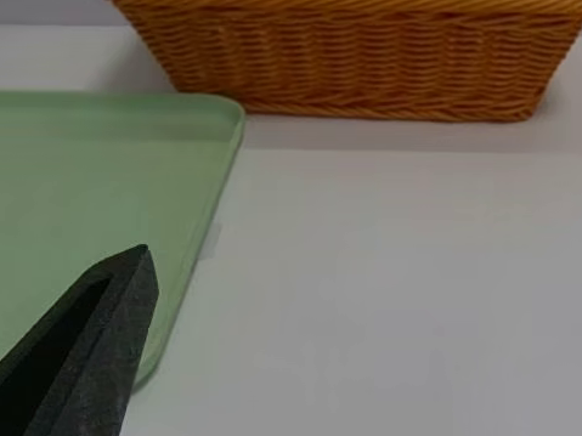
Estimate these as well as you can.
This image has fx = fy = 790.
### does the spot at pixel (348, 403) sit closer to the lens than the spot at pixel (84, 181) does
yes

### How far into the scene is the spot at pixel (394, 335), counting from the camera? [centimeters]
32.0

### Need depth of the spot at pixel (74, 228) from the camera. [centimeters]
39.9

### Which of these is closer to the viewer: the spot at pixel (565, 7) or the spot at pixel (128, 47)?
spot at pixel (565, 7)

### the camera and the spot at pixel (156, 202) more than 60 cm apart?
no

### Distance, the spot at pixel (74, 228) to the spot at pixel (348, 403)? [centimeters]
17.8

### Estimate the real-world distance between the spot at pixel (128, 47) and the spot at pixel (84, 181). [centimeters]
21.5

